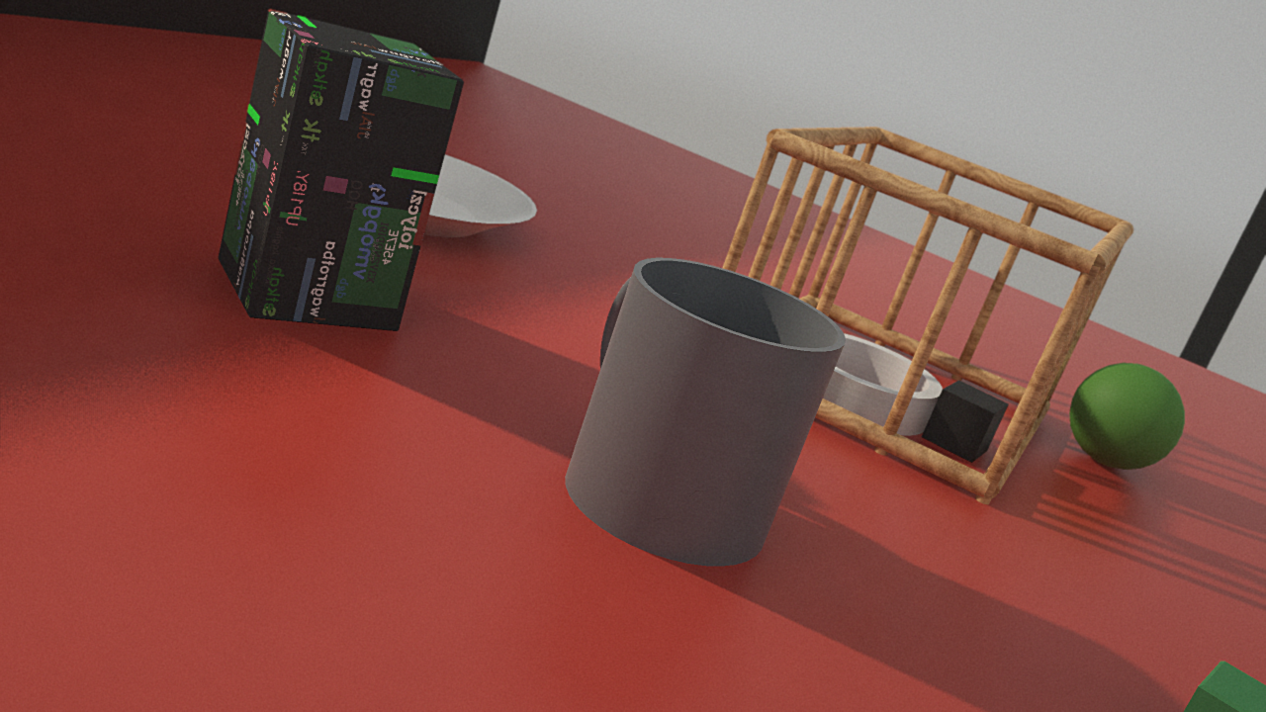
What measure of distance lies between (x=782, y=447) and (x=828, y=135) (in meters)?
0.304

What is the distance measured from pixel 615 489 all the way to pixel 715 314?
0.324 feet

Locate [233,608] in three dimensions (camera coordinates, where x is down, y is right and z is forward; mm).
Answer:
(75, -118, 349)

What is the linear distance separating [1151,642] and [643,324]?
0.912 feet

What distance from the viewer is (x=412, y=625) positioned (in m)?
0.368

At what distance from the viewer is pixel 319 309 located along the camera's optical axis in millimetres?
558

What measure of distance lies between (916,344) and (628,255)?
213 millimetres

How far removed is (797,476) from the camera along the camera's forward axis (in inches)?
22.60

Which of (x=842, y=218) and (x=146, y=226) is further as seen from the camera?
(x=842, y=218)

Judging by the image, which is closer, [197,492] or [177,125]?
[197,492]

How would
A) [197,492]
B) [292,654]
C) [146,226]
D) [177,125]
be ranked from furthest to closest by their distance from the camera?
[177,125], [146,226], [197,492], [292,654]

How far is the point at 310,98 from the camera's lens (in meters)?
0.511

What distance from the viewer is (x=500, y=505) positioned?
17.94 inches

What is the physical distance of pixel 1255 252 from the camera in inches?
104.40

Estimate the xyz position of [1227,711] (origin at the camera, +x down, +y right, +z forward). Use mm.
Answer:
(126, 211, 420)

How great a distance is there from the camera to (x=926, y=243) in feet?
2.669

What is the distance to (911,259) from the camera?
818mm
